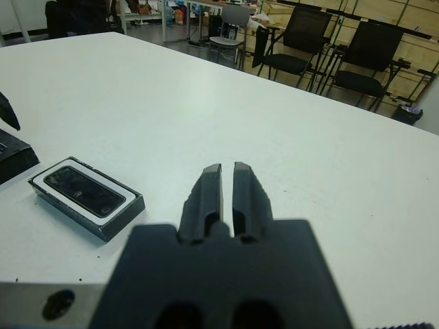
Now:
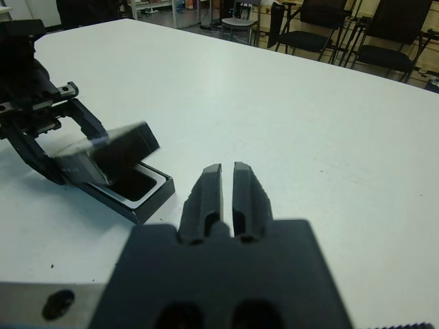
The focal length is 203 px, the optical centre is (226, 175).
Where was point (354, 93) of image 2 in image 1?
[322, 119]
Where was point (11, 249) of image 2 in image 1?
out of view
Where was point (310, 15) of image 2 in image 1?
[292, 40]
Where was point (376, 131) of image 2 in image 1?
[337, 155]
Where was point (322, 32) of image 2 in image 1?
[303, 56]
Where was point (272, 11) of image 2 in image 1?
[257, 33]
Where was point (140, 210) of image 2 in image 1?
[107, 226]
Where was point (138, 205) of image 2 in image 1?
[105, 222]
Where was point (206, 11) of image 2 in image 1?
[195, 28]
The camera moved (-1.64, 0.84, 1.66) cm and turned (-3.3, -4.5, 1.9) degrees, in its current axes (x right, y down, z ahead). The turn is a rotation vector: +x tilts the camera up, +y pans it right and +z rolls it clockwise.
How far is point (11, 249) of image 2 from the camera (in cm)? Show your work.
Same point in image 1: out of view, so can't triangulate
Depth by eye ≈ 16.4 cm
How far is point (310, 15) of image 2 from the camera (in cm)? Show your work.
Same point in image 1: (292, 40)
Lens distortion: small
Without the rotation = (292, 40) rotated by (3.3, 4.5, -1.9) degrees = (308, 15)
Shift in x = 308 − 310 = -2 px, too small to triangulate
Depth by eye ≈ 233.2 cm
